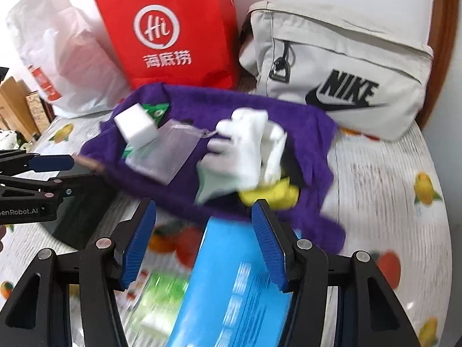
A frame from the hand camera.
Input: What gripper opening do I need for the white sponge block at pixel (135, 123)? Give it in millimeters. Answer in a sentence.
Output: The width across the white sponge block at pixel (135, 123) works out to 56 mm.
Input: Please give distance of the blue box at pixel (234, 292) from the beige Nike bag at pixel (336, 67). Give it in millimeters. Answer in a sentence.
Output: As the crow flies, the blue box at pixel (234, 292) to the beige Nike bag at pixel (336, 67) is 297 mm.
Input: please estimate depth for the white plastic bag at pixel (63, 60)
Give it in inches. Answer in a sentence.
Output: From the lens, the white plastic bag at pixel (63, 60) is about 12.4 in away.
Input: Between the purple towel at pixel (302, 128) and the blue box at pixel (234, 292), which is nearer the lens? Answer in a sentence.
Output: Of the two, the blue box at pixel (234, 292) and the purple towel at pixel (302, 128), the one nearest the camera is the blue box.
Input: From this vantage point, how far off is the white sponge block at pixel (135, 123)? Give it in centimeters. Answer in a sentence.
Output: The range from the camera to the white sponge block at pixel (135, 123) is 31.9 cm.
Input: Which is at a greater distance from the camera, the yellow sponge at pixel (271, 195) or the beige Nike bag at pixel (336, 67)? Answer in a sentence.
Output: Between the yellow sponge at pixel (271, 195) and the beige Nike bag at pixel (336, 67), the more distant from the lens is the beige Nike bag.
